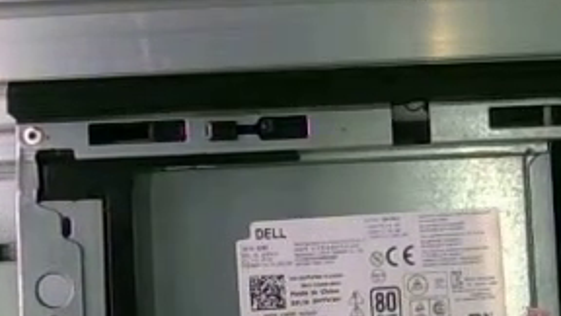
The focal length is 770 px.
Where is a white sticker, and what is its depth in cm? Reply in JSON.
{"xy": [367, 287], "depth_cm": 22.0}
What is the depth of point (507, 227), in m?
0.222
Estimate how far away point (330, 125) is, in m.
0.212
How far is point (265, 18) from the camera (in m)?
0.383
